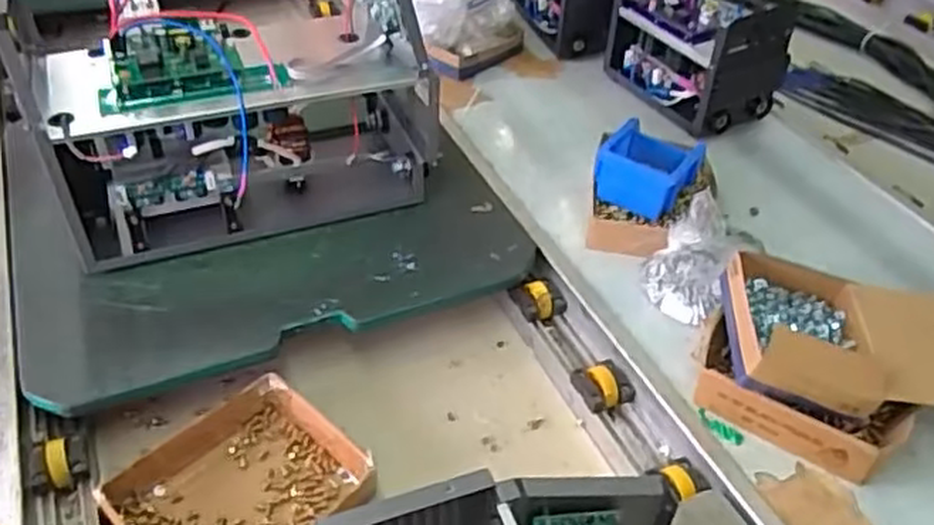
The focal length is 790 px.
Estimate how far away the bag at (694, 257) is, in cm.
95.3
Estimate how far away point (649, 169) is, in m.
1.005
